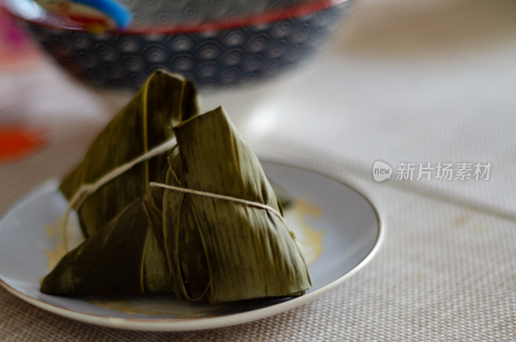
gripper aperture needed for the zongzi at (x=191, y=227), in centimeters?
8.2
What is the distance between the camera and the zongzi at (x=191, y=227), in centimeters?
31.3
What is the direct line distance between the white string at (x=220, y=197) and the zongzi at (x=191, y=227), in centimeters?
1.6
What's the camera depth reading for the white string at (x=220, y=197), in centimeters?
31.1
